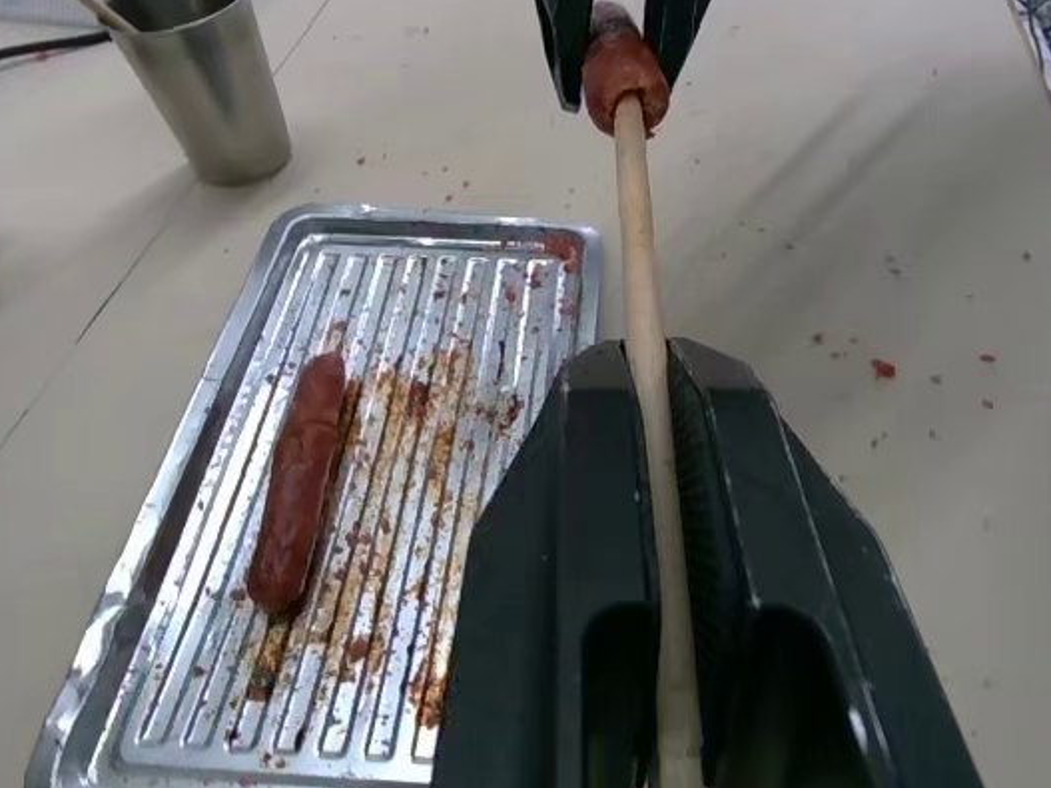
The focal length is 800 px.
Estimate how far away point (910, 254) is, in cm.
32.0
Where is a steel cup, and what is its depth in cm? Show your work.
Pixel: (206, 70)
Endpoints: (148, 92), (265, 60)
Size in the image = sqrt((265 - 148)**2 + (92 - 60)**2) = 121 px
Physical size ~ 5.2 cm
Distance from the camera = focal length * physical size / size in the image = 800 * 5.2 / 121 = 34.4 cm
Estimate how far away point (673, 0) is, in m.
0.167
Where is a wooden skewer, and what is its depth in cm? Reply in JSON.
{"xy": [645, 276], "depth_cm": 10.6}
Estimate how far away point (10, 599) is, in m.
0.240
